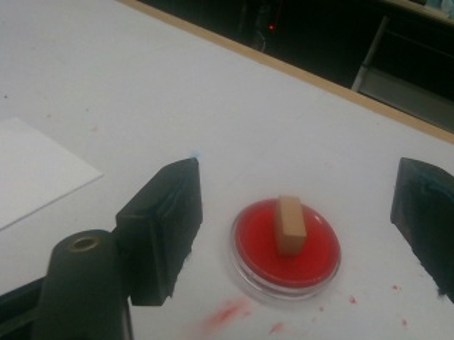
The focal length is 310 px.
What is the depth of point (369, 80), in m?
1.671
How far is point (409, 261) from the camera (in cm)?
25.0
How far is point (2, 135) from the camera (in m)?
0.250
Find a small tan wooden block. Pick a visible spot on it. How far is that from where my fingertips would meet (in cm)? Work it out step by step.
Where the fingertips would meet: at (297, 187), depth ~ 11.2 cm
Small tan wooden block: at (290, 224), depth ~ 20.0 cm
Forward = object depth - fingertip depth = 20.0 - 11.2 = 8.8 cm
Right of the fingertips ~ 0.2 cm
Down from the fingertips ~ 2.9 cm
Distance = sqrt(forward**2 + right**2 + down**2) = sqrt(8.8**2 + 0.2**2 + 2.9**2) = 9.3 cm
